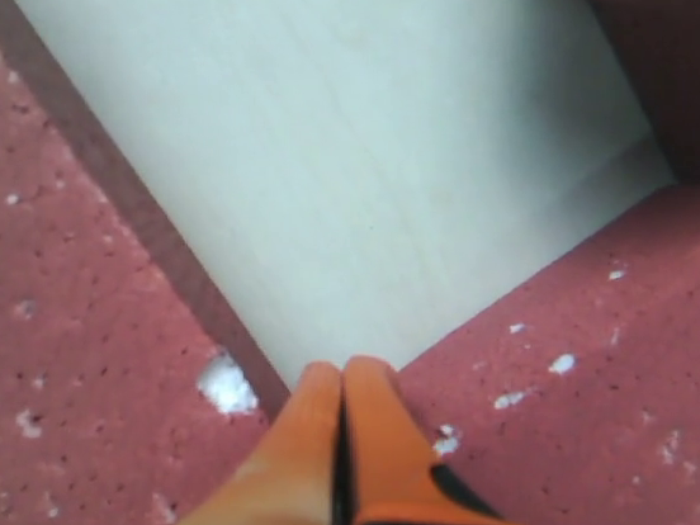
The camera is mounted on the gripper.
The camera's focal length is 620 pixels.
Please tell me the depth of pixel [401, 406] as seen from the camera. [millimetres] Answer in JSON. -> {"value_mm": 99}
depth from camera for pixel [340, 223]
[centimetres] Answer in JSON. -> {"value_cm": 16.9}
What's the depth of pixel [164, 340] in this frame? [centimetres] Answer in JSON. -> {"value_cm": 11.4}
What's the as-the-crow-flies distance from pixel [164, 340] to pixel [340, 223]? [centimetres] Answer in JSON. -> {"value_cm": 6.7}
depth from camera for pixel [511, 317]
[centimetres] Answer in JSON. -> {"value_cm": 16.3}
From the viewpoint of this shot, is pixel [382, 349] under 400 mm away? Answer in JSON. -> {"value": true}
